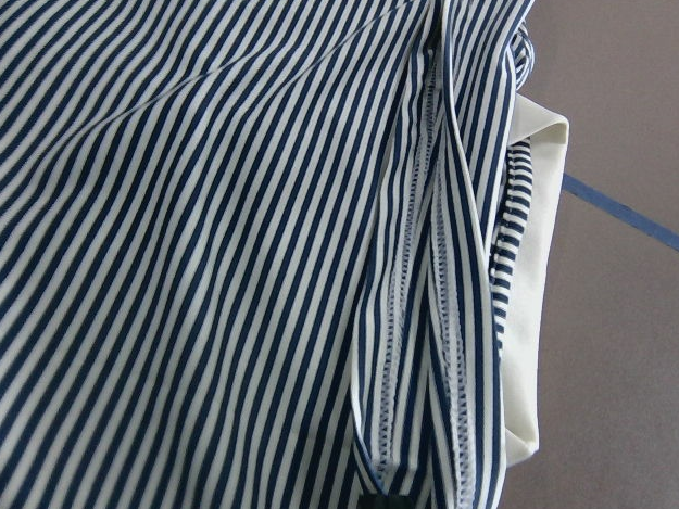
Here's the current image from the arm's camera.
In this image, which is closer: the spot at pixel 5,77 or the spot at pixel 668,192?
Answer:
The spot at pixel 5,77
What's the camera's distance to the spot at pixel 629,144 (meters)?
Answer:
Approx. 0.283 m
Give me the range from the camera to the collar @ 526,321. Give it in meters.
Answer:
Approx. 0.210 m
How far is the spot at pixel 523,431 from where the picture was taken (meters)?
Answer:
Approx. 0.193 m
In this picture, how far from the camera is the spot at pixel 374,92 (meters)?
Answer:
Approx. 0.221 m
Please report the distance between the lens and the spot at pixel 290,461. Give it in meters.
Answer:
Approx. 0.167 m
